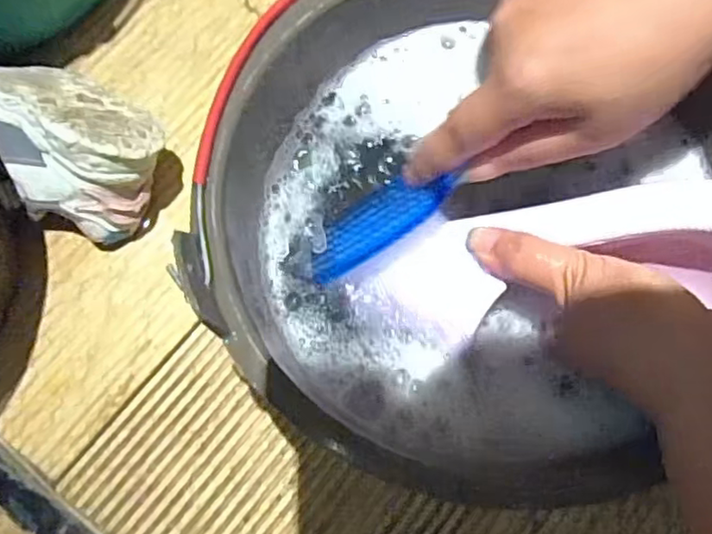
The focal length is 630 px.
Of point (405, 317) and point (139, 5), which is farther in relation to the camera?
point (139, 5)

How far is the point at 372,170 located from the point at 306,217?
45mm

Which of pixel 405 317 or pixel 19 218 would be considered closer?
pixel 405 317

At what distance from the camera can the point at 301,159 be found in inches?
14.01

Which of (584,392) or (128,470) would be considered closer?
(584,392)

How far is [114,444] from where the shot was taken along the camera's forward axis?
0.43 metres

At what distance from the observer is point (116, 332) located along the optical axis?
1.478 feet

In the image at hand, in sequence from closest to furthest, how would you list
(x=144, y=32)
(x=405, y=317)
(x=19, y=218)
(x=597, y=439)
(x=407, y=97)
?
1. (x=597, y=439)
2. (x=405, y=317)
3. (x=407, y=97)
4. (x=19, y=218)
5. (x=144, y=32)

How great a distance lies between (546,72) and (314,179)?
0.491 ft

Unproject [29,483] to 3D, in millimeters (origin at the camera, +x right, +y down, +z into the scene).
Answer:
(-216, 145, 429)

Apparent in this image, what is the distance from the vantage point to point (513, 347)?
1.012 ft

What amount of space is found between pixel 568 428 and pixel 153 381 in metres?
0.28

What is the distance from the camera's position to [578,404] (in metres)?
0.29

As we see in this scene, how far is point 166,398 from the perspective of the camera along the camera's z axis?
1.432 feet

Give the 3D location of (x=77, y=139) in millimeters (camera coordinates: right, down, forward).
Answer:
(-165, -75, 396)

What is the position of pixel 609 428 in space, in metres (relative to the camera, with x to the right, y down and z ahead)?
(0.117, 0.074, 0.278)

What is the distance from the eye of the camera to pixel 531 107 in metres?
0.25

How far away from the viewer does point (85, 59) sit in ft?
1.68

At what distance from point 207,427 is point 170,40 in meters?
0.30

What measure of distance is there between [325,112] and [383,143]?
3.7 cm

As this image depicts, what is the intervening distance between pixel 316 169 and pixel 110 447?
235 millimetres

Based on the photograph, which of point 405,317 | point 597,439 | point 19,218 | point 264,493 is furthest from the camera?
point 19,218

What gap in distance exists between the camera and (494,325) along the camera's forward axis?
0.32 m
